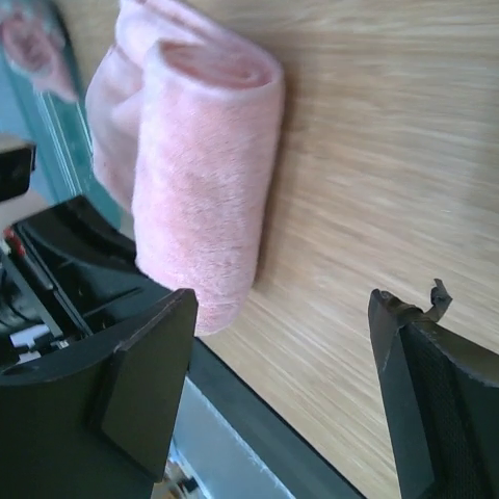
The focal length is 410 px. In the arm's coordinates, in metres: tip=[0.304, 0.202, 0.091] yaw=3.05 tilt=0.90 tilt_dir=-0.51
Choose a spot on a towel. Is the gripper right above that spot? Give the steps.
Towel: pixel (184, 99)
Going straight down, the gripper lands at: (407, 232)
Error right in the picture ≈ -0.096 m
Error up in the picture ≈ 0.052 m
Picture right, in the arm's axes = (cos(yaw), sin(yaw)) = (cos(3.05), sin(3.05)) = (-0.996, 0.091)
Picture up, in the arm's axes = (-sin(yaw), cos(yaw)) = (-0.091, -0.996)
Move = error right * picture right + error up * picture up = -0.096 * (-0.996, 0.091) + 0.052 * (-0.091, -0.996) = (0.091, -0.061) m
Target = tip + move = (0.304, 0.202) + (0.091, -0.061) = (0.395, 0.141) m
Length of the move = sqrt(0.091^2 + (-0.061)^2) = 0.110 m
Lined up (within 0.02 m)? 0.110 >= 0.02, so no
